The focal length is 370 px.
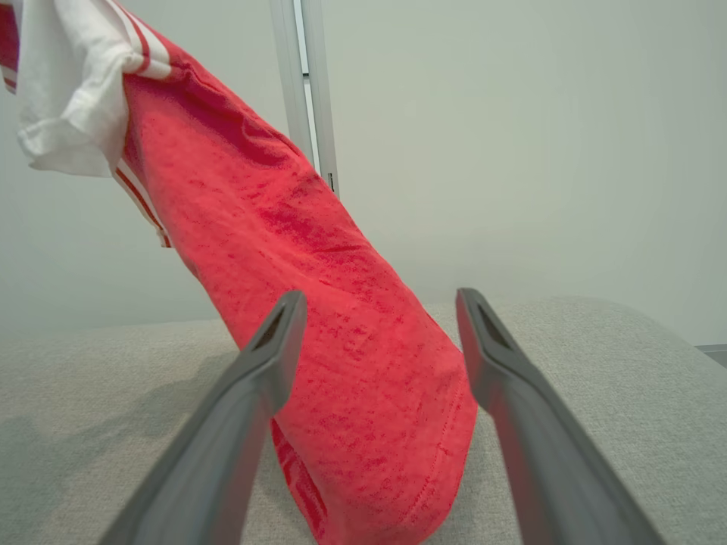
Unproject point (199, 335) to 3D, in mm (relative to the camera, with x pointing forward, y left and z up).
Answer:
(452, 197, -77)

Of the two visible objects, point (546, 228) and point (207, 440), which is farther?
point (546, 228)

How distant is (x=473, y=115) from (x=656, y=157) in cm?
35.1

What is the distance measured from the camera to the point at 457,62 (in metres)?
0.621

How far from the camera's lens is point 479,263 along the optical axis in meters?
0.753

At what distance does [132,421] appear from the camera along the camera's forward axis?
316 mm

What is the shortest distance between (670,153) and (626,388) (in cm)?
57.8

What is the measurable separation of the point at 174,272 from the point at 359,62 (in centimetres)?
53.6

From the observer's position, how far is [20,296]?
793mm

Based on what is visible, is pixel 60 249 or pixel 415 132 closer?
pixel 415 132

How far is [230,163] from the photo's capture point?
0.195 metres

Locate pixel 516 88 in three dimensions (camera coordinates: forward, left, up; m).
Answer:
(0.632, -0.264, 0.316)

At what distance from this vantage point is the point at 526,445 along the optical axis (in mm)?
66

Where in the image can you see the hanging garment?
(307,227)

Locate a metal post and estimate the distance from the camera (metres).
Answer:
(293, 90), 0.639 metres

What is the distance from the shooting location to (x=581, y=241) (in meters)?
0.729

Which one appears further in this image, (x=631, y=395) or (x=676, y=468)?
(x=631, y=395)

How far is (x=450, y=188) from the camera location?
0.699 m

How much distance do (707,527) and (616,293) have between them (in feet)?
2.146
